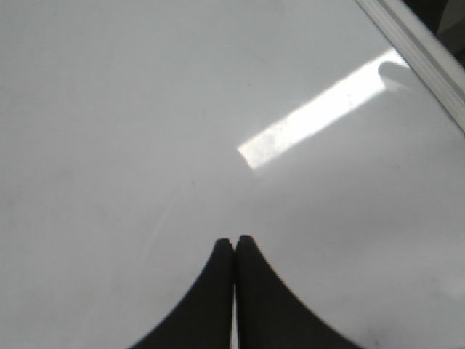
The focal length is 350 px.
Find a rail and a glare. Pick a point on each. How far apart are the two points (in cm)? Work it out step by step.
Rail: at (426, 51), depth ~ 22.9 cm
Glare: at (319, 116), depth ~ 24.7 cm
Gap across the image ~ 7.5 cm
Depth gap = 24.7 - 22.9 = 1.8 cm
Total distance = sqrt(gap across the image**2 + depth gap**2) = sqrt(7.5**2 + 1.8**2) = 7.7 cm
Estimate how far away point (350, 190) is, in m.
0.229
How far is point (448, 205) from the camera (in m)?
0.207
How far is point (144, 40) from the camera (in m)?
0.328
